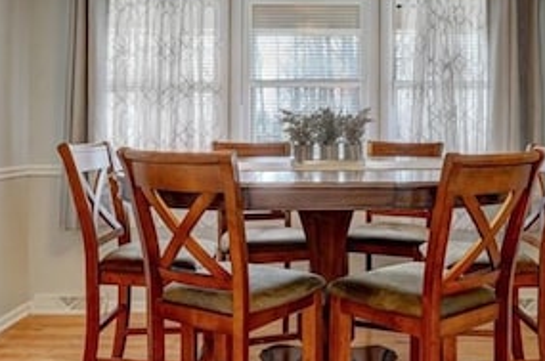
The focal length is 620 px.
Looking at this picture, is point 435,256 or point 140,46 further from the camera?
point 140,46

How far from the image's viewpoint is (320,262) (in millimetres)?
2290

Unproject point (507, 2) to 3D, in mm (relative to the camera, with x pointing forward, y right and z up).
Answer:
(3389, 1357, 1026)

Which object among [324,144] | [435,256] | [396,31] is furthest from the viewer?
[396,31]

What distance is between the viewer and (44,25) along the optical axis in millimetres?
3760

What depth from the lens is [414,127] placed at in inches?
140

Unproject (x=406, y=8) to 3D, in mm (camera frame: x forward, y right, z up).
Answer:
(3552, 800, 1026)

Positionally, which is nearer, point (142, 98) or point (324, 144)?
point (324, 144)

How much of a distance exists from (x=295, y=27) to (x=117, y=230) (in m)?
1.69

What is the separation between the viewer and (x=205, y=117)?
144 inches

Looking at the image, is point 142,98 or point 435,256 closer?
point 435,256

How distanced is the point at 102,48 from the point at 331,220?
6.81 ft

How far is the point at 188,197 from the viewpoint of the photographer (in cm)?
175

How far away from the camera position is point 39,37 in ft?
12.4

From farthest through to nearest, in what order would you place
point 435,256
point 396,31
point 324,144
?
1. point 396,31
2. point 324,144
3. point 435,256

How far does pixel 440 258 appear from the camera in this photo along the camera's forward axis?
163 cm

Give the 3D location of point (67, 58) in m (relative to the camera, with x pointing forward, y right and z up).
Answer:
(3.65, -1.17, 0.72)

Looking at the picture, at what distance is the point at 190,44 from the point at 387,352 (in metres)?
2.08

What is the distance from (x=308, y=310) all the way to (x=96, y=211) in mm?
1091

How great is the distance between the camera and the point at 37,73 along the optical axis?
378cm

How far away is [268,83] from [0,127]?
1.52 metres

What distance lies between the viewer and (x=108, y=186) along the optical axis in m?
2.83

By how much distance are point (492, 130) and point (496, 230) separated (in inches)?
77.1
